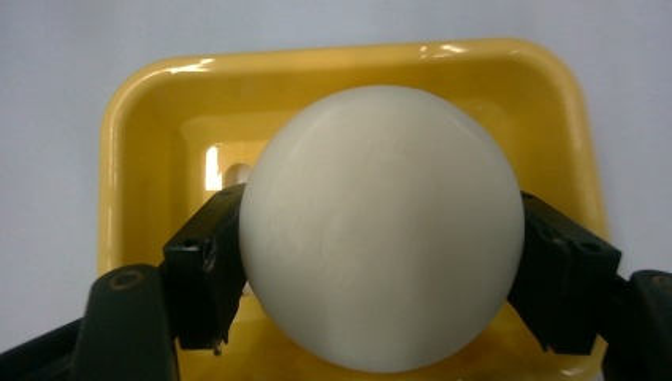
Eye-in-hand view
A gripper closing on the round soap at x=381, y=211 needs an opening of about 2.2 inches.
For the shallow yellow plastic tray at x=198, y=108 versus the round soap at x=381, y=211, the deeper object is the shallow yellow plastic tray.
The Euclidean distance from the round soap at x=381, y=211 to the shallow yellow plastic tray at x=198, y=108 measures 2.8 inches.
